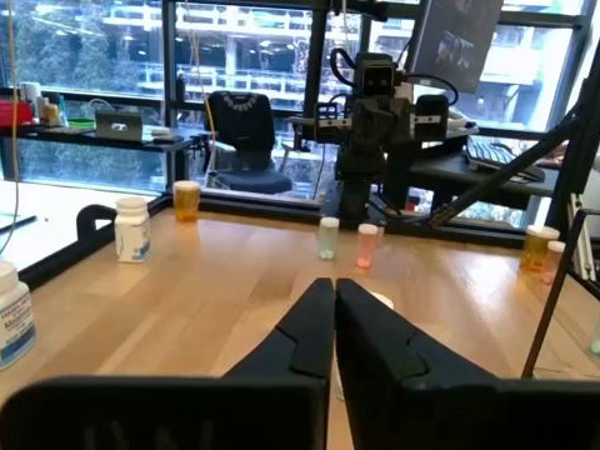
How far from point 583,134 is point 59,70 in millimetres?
3005

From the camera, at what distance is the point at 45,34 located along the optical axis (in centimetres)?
259.2

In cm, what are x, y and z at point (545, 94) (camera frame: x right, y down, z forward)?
(149.7, -79.6, 246.0)

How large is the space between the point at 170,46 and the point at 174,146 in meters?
0.866

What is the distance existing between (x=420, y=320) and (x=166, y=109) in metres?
2.656

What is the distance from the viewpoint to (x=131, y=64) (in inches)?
105.11

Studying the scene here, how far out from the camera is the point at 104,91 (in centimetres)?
269.9

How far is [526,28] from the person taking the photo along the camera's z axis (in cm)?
235.9

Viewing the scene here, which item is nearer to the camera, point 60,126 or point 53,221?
point 60,126

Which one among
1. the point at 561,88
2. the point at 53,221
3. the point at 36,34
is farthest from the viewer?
the point at 53,221

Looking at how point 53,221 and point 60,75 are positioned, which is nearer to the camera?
point 60,75

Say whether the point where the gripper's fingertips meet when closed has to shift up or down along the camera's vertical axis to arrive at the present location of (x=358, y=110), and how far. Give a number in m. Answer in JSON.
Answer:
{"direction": "up", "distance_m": 0.174}

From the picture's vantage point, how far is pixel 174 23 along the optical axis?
8.463 ft

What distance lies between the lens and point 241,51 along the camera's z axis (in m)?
2.632

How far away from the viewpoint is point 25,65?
2.642 meters

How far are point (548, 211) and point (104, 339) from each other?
0.736 m

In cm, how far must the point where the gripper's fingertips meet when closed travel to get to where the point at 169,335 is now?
33.8

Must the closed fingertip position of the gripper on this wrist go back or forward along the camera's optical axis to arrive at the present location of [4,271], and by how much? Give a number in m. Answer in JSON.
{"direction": "forward", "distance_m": 0.221}

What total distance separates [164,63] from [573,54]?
2.494 m

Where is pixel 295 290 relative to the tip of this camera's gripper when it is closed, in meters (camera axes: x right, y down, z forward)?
(-0.015, 0.063, 0.404)

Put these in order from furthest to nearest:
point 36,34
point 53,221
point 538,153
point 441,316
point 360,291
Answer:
point 53,221 → point 36,34 → point 538,153 → point 441,316 → point 360,291

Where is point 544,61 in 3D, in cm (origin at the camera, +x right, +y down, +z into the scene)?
(145.5, -97.0, 240.2)

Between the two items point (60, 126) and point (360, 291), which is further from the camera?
point (60, 126)

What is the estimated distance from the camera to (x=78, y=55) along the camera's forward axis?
2.640 meters

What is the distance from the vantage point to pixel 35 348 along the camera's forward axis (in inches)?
14.39

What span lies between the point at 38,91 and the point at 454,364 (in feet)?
9.208

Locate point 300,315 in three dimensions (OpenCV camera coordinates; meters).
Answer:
(0.000, 0.018, 0.080)
